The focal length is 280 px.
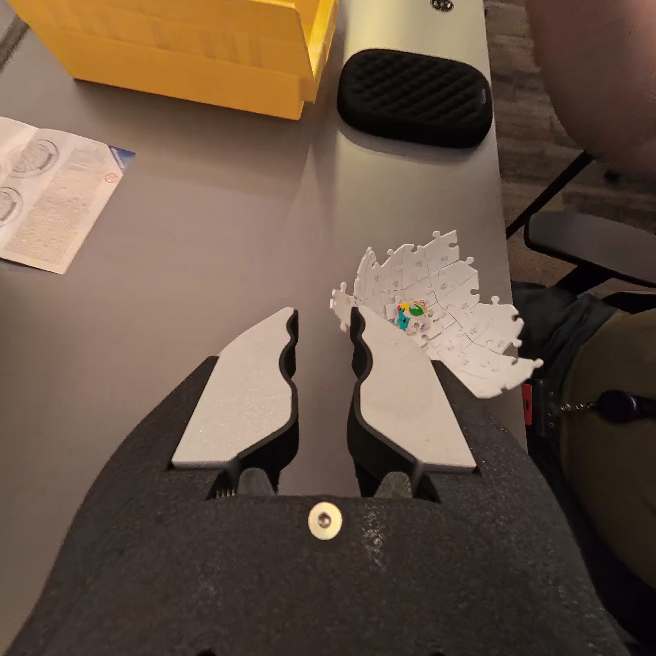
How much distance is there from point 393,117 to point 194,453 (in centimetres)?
37.2

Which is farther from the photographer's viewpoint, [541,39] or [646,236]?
[646,236]

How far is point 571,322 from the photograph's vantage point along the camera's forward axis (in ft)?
1.288

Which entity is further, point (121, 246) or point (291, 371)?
point (121, 246)

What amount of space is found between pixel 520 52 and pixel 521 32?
0.597 feet

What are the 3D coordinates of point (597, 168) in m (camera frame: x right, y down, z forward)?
(1.269, -0.751, 1.294)

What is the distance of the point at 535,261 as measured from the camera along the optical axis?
1141mm

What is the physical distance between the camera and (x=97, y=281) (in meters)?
0.249

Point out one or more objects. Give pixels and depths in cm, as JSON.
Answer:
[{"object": "grey desk", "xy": [199, 220], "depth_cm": 27.5}]

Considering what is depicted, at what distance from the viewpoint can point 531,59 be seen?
149.4 centimetres

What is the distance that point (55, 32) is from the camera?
0.267 meters

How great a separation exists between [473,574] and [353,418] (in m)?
0.038

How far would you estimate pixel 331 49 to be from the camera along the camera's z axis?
0.362 meters

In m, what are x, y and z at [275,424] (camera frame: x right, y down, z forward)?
(-0.014, 0.025, 0.071)

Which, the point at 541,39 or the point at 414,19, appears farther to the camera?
the point at 414,19

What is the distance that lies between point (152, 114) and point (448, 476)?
1.414ft

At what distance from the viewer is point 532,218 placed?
1.441ft

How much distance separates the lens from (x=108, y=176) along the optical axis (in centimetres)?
28.1
